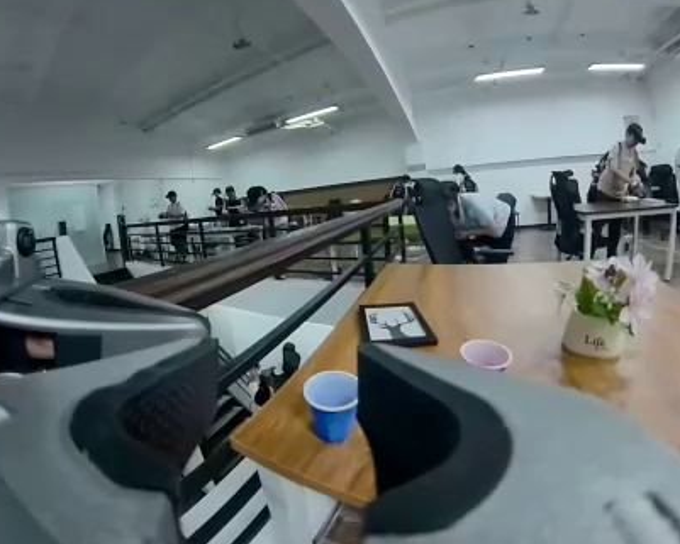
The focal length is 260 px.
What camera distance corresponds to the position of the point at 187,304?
0.367m

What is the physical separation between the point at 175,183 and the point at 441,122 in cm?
652.8

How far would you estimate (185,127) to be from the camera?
4.932 meters

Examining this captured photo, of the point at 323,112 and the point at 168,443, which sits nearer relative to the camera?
the point at 168,443

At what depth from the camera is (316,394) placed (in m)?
0.358

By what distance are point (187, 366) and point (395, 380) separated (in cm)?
6.5

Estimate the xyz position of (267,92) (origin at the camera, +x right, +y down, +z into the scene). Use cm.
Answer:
(-132.7, -352.4, 410.4)

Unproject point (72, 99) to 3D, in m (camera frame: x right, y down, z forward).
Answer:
(-4.771, -2.951, 2.337)

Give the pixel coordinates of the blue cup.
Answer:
[331,405]

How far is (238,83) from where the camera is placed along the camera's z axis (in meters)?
3.400

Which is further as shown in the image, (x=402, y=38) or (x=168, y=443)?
(x=402, y=38)

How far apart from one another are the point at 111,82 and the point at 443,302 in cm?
536.3

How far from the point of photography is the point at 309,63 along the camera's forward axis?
3.347 m

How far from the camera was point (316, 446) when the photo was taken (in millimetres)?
331

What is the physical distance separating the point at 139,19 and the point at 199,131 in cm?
397.4

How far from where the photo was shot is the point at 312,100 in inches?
188.30

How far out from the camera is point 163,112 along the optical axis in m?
3.933

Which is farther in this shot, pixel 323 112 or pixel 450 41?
pixel 323 112
